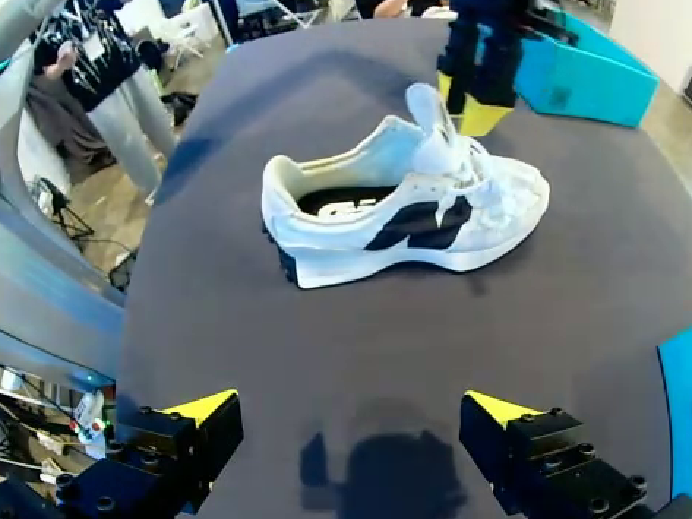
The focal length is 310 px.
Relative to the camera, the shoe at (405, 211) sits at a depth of 23.6 cm.
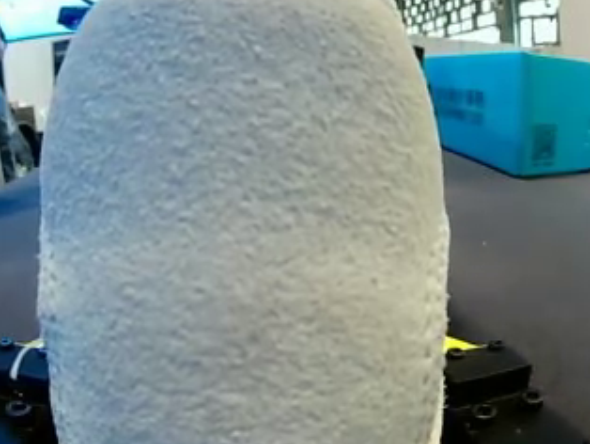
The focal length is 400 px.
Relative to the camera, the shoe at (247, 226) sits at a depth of 4.6 cm.
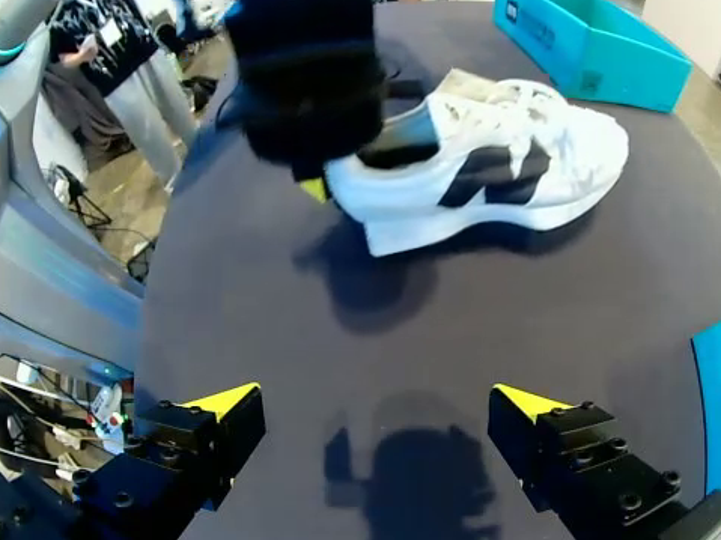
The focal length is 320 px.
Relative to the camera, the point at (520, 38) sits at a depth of 45.4 cm.
